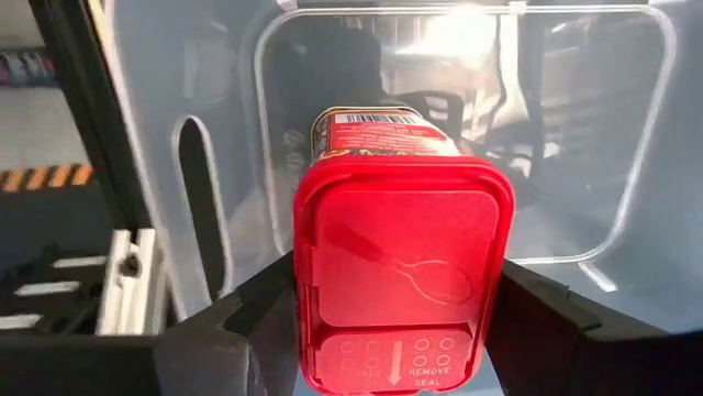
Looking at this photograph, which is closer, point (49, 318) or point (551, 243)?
point (551, 243)

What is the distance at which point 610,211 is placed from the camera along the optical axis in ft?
0.594

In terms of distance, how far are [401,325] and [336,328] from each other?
16 millimetres

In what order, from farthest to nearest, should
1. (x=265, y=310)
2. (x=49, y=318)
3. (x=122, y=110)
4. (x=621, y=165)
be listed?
(x=49, y=318)
(x=621, y=165)
(x=122, y=110)
(x=265, y=310)

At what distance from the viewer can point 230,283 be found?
0.186 m

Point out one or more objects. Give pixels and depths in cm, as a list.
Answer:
- red-lidded jar (401, 279): 8.1 cm

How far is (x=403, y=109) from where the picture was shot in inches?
5.98

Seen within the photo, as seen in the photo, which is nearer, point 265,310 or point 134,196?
point 265,310

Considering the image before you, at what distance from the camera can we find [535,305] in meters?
0.071

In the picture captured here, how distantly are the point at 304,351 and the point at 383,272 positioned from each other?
0.030 m

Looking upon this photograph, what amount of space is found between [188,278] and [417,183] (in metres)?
0.153

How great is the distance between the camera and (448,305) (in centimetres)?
8.4

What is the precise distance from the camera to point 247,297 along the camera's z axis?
0.071 m

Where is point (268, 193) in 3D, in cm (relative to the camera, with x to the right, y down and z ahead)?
(-4.2, -0.4, 16.7)

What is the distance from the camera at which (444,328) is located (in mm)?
87

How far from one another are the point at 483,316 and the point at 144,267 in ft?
0.513

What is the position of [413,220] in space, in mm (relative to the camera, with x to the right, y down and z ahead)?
(12, 4, 75)

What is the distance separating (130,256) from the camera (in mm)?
169
